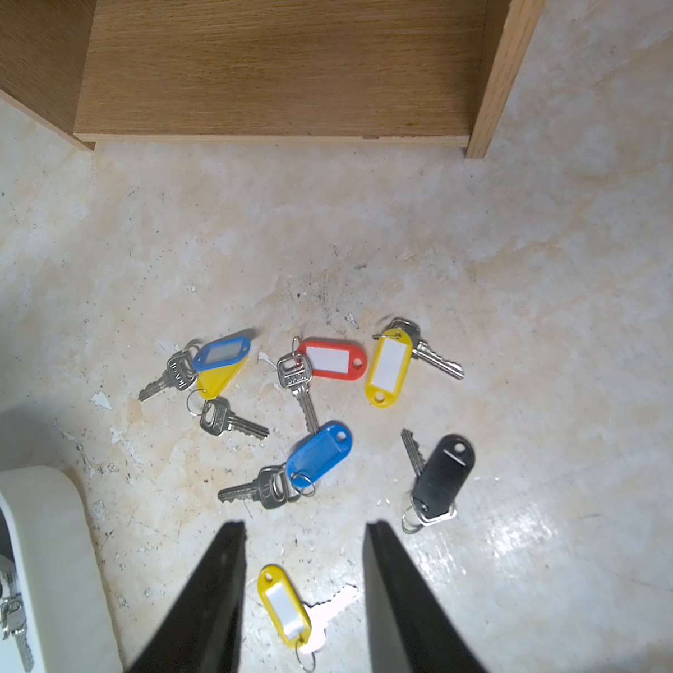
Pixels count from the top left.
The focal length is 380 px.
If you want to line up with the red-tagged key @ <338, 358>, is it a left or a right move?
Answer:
right
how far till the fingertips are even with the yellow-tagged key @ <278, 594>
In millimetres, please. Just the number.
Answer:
88
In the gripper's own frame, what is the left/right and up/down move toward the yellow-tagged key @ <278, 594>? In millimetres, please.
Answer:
7 left, 170 down
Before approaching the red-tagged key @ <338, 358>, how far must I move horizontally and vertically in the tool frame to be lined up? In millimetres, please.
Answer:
32 right, 41 down
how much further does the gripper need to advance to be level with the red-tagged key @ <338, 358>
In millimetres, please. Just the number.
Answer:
157
